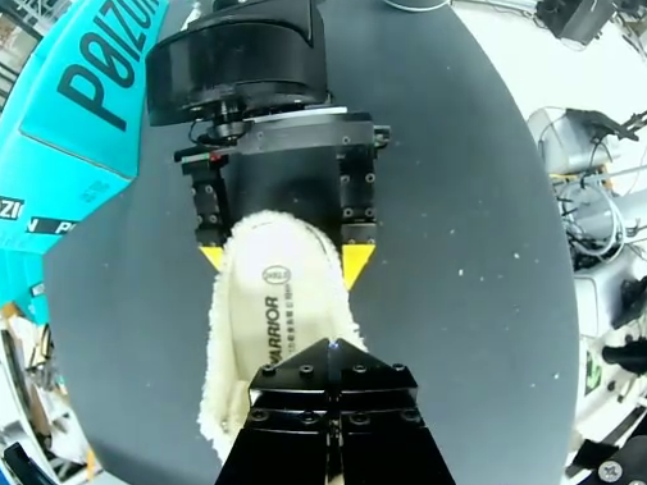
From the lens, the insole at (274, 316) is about 6.3 in away.
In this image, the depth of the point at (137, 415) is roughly 8.1 in.
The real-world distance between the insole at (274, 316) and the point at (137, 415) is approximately 9.5 in.
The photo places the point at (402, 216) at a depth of 7.4 in.
